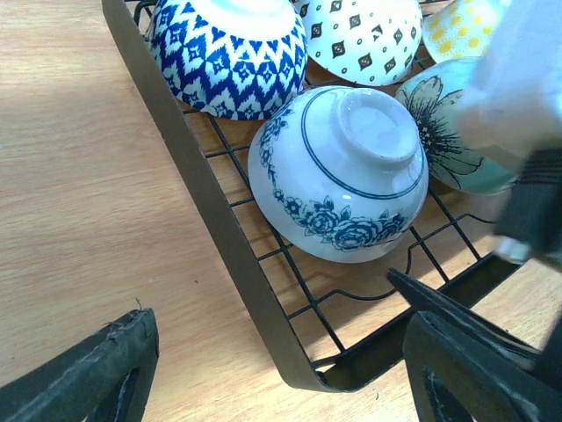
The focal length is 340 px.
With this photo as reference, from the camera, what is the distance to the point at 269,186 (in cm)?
19.2

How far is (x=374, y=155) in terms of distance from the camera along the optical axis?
0.168 meters

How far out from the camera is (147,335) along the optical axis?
8.9 centimetres

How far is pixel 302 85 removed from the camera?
24.3 centimetres

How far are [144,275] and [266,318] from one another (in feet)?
0.264

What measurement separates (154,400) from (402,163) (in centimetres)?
17.3

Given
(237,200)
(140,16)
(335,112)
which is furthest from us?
(140,16)

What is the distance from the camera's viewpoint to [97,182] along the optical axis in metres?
0.209

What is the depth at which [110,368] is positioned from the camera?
7.1 cm

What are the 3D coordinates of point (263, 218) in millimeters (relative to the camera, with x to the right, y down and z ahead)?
(-10, 7, 230)

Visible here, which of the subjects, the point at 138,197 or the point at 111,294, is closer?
the point at 111,294

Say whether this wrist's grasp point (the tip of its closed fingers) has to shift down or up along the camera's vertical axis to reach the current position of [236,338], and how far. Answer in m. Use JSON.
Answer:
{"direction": "down", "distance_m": 0.039}

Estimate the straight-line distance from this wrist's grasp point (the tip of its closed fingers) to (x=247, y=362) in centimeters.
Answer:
11.0

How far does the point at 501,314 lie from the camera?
253mm

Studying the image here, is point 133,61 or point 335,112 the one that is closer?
point 335,112

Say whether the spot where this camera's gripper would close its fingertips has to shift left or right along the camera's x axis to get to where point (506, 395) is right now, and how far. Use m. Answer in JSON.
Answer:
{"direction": "right", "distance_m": 0.035}

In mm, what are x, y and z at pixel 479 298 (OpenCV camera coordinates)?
(104, 47, 177)

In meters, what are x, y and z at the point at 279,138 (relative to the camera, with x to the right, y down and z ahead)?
(0.001, -0.038, 0.187)

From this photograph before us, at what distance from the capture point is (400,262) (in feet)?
0.809

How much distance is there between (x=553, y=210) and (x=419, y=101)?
0.217 m

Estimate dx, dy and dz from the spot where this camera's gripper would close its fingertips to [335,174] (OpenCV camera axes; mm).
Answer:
(28, -51, 77)

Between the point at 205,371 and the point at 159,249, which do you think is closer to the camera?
the point at 205,371

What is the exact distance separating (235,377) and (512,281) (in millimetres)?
226

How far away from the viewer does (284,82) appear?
219mm

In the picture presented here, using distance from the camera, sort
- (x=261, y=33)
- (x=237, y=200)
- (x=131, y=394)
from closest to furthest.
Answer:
(x=131, y=394) → (x=261, y=33) → (x=237, y=200)

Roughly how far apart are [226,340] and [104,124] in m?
0.160

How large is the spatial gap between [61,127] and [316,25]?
19.5 centimetres
